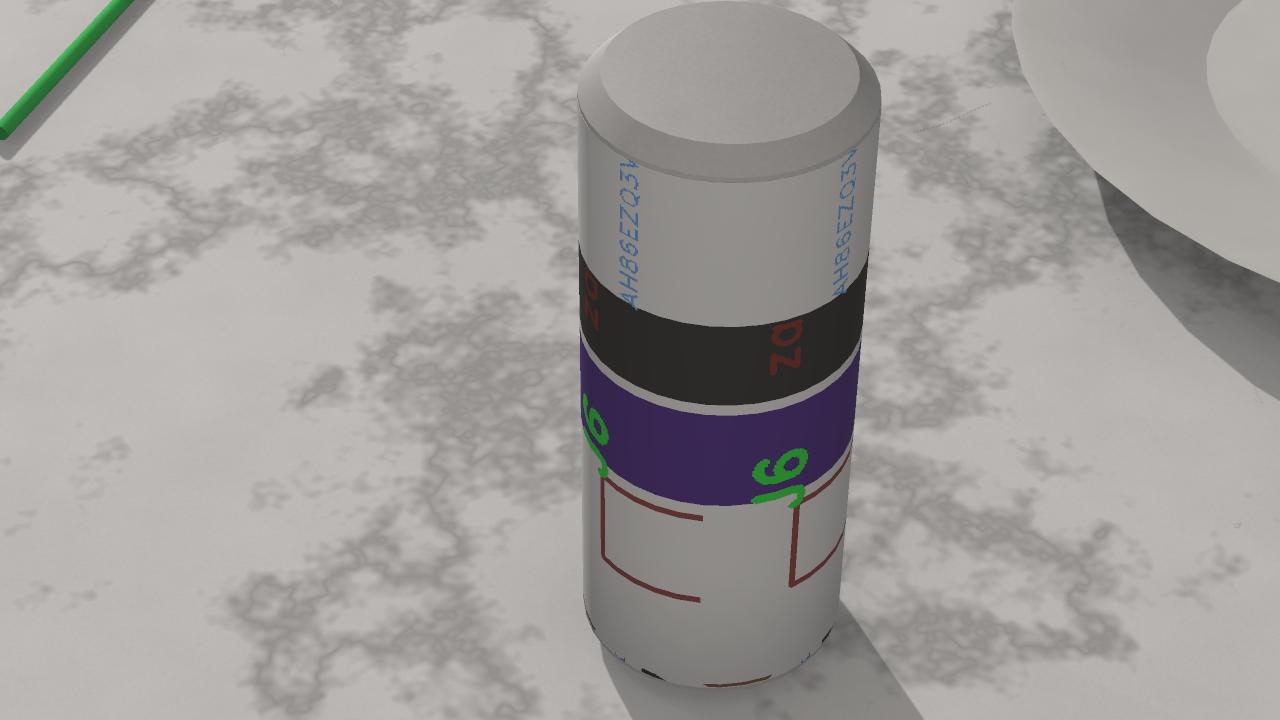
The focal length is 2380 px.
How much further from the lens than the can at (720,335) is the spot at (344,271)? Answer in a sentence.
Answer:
The gap is 169 mm.
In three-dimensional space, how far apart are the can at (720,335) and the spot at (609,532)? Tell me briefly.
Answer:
Somewhere around 62 mm.
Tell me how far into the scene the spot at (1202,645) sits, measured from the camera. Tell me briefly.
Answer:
Roughly 492 mm from the viewpoint.
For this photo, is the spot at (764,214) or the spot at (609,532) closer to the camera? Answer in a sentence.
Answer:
That would be the spot at (764,214).
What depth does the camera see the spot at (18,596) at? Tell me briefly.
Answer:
500 mm from the camera.
